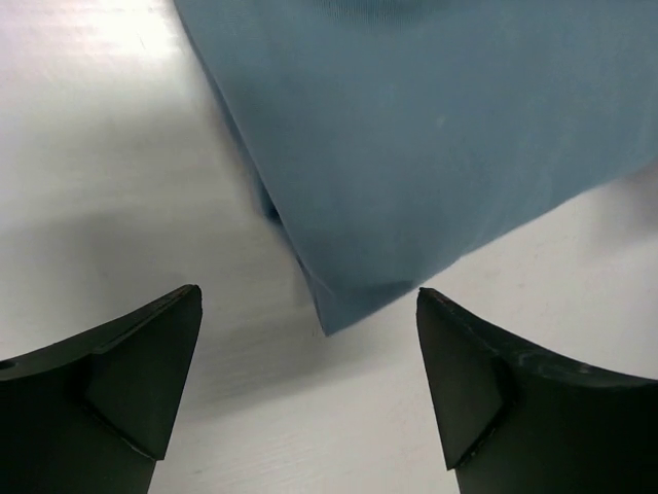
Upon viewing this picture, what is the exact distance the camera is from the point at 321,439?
0.751 feet

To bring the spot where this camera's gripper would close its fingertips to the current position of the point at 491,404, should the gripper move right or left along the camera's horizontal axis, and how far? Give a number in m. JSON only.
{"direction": "right", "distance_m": 0.041}

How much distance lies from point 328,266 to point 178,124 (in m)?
0.082

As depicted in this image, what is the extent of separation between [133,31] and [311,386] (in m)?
0.173

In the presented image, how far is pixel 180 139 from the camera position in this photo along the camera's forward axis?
0.148m

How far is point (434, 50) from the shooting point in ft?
0.510

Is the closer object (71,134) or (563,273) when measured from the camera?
(71,134)

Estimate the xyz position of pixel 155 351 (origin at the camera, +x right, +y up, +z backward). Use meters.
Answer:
(-0.046, -0.028, -0.112)

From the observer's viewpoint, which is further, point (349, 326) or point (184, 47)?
point (349, 326)

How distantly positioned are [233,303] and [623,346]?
28.5cm

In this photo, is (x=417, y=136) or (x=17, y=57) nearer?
(x=17, y=57)

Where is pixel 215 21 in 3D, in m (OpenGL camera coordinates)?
(-0.035, 0.075, -0.131)

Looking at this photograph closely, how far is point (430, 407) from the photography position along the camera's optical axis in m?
0.248

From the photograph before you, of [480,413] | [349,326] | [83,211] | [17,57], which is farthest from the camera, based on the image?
[349,326]

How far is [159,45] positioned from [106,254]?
0.079 metres

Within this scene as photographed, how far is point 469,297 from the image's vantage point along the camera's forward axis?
0.223 metres

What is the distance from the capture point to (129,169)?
5.75 inches

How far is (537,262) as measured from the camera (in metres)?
0.230

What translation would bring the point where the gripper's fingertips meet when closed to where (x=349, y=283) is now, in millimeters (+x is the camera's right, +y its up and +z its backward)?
(18, 2, -32)

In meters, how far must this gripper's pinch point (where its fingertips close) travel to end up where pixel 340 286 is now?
0.035

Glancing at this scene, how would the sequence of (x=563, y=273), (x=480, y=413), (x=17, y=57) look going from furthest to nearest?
1. (x=563, y=273)
2. (x=17, y=57)
3. (x=480, y=413)

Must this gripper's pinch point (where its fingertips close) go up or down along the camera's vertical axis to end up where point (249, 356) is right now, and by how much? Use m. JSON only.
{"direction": "down", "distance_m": 0.034}

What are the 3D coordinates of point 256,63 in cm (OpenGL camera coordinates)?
(-2.2, 6.5, -13.9)

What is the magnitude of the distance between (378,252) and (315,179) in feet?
0.146

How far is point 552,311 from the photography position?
0.251 meters

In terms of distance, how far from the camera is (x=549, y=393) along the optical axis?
6.2cm
